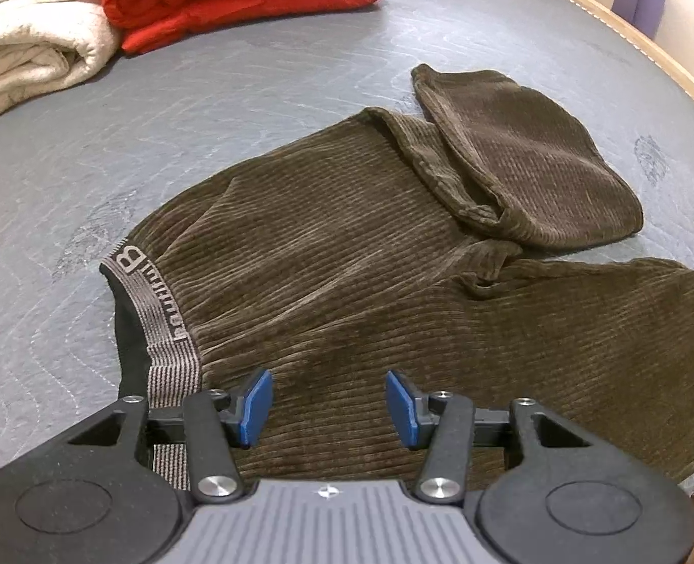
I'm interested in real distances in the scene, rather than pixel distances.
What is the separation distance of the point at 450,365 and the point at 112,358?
0.987 ft

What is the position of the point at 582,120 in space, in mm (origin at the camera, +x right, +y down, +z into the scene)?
(394, -269, 504)

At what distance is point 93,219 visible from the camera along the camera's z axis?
0.393m

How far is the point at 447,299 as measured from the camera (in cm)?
30.8

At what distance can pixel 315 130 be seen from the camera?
46.0 cm

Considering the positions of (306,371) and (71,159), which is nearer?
(306,371)

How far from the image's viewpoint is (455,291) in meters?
0.311

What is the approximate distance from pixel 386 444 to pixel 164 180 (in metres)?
0.387

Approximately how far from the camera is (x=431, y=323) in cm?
29.8

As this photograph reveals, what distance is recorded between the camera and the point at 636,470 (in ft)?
0.184

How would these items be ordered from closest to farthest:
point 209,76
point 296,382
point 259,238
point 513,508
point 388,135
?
point 513,508 → point 296,382 → point 259,238 → point 388,135 → point 209,76

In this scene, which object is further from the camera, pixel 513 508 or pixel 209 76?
pixel 209 76

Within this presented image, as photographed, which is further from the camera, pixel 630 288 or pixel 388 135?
pixel 388 135

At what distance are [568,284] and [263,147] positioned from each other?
0.377 metres

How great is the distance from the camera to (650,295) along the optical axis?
30.6cm

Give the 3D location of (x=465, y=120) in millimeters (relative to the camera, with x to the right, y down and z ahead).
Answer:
(150, -204, 435)

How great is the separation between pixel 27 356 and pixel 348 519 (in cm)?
42.7

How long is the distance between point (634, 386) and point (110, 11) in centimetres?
101.8

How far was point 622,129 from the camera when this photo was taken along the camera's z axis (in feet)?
1.660

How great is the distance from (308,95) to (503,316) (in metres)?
0.404

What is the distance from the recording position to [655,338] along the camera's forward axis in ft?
0.965

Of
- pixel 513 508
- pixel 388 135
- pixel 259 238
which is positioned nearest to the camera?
pixel 513 508

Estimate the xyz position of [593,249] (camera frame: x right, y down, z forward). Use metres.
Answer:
(0.265, -0.036, 0.346)
